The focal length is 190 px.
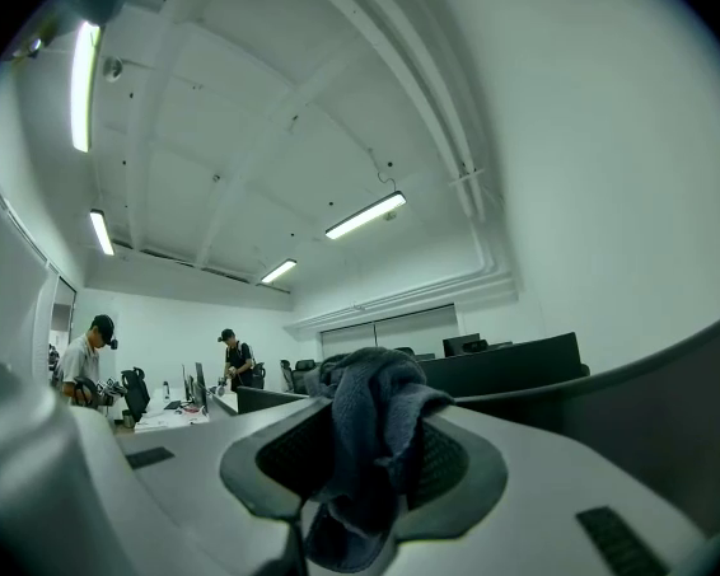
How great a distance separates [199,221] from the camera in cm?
264.7

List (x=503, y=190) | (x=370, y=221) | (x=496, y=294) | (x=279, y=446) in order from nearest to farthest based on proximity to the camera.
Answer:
(x=279, y=446) → (x=503, y=190) → (x=496, y=294) → (x=370, y=221)

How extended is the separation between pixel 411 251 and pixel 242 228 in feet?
9.818

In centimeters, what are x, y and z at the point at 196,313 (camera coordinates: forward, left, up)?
(348.6, 357.8, -49.6)

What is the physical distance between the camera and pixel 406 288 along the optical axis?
2.984 meters

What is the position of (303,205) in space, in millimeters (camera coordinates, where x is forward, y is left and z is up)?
(2807, 870, 1275)

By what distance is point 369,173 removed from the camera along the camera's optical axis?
2383mm

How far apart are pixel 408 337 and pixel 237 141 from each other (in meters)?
3.904

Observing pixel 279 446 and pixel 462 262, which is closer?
pixel 279 446

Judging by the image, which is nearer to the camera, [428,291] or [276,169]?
[276,169]

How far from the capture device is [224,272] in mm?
4199

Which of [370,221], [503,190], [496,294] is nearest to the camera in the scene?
[503,190]

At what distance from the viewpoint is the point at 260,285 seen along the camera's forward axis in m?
4.946

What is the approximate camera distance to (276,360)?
453.4 centimetres

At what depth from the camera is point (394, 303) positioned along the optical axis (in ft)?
11.468

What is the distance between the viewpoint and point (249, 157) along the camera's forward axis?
181.4 cm

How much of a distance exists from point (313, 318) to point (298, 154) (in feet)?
10.789

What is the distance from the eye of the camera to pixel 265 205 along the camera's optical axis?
2.670 metres

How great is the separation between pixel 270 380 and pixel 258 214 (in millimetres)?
3757

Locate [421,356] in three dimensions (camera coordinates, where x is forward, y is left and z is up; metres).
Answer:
(2.837, -0.976, -1.085)

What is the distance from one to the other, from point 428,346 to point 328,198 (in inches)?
116.91

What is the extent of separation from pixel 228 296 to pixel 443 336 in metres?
4.809

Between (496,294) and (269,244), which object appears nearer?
(496,294)
